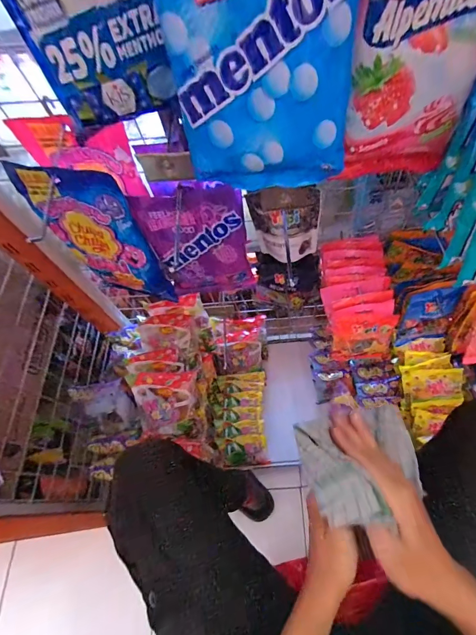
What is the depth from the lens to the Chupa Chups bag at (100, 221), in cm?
44.1
